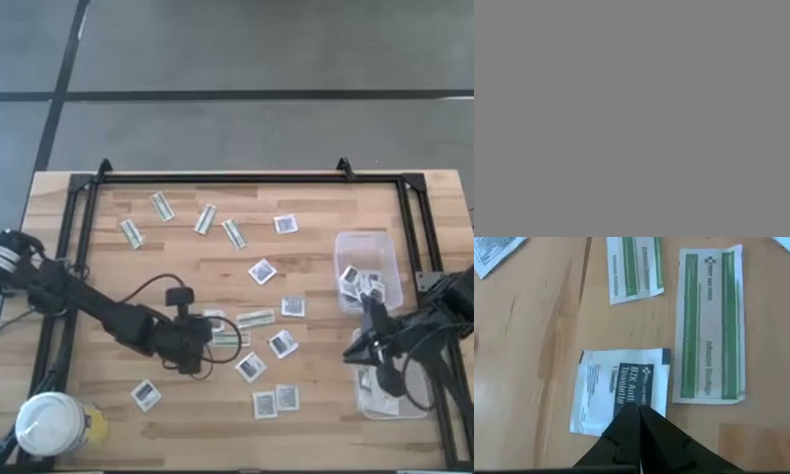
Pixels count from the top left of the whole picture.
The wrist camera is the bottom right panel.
is the narrow pale green-and-white strip at 710,324 thinner than 70mm across
Options: No | Yes

Yes

Hey, which is nearer the camera, the pale wooden tabletop at 501,367 or the narrow pale green-and-white strip at 710,324?
Options: the narrow pale green-and-white strip | the pale wooden tabletop

the narrow pale green-and-white strip

